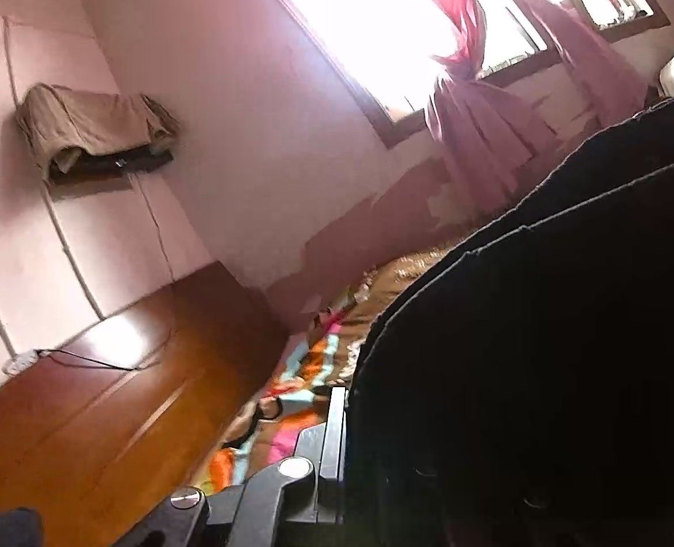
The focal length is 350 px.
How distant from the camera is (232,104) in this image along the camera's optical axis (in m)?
1.384

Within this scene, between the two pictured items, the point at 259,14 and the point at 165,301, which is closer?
the point at 165,301

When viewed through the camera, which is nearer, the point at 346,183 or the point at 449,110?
the point at 449,110

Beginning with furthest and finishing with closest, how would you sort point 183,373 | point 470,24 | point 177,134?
point 177,134 → point 470,24 → point 183,373

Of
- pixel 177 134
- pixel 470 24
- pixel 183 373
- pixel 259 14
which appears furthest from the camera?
pixel 177 134

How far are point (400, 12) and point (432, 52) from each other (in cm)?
21.9

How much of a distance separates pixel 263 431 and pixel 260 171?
108.5cm

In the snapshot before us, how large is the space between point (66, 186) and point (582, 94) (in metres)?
1.985

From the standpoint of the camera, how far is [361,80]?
1.268 m

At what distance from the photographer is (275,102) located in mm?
1352

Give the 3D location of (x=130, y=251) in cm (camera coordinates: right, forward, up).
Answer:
(-74.2, 112.4, 9.5)

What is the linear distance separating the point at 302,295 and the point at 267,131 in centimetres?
72.8

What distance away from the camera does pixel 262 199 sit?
4.817 ft

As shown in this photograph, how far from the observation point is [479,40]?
109.6 cm

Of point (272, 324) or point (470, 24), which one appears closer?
point (470, 24)

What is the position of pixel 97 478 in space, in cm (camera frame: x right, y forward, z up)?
(-53.1, 53.7, -41.9)

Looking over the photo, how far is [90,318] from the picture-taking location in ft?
2.789

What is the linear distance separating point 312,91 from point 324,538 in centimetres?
149.2

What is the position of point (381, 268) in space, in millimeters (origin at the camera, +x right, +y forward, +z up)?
(147, 1178, 18)

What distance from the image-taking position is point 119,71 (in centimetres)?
144.2

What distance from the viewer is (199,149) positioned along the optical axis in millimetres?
1463

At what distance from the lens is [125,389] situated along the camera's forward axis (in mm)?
757

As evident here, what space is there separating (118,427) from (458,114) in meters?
1.434
